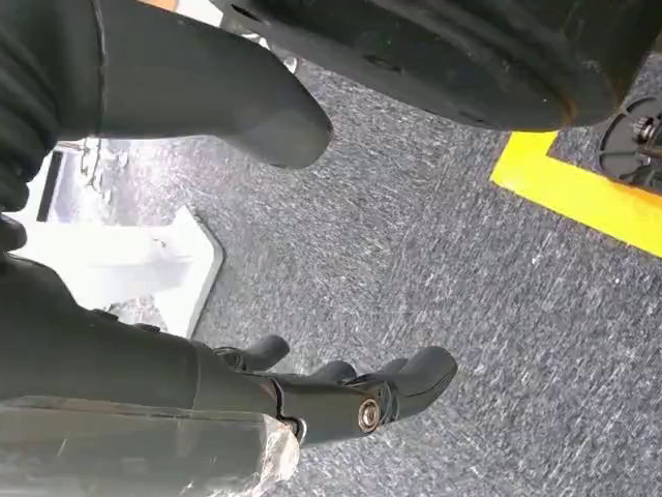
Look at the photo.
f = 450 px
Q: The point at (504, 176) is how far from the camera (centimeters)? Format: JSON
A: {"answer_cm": 56.3}
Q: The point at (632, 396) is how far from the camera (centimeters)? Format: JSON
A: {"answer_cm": 43.9}
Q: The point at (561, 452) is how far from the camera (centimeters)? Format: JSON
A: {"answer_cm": 47.9}
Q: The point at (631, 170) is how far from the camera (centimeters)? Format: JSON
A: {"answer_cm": 44.8}
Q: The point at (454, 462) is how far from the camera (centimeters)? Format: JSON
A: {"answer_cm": 56.4}
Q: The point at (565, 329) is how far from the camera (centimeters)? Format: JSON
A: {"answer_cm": 49.2}
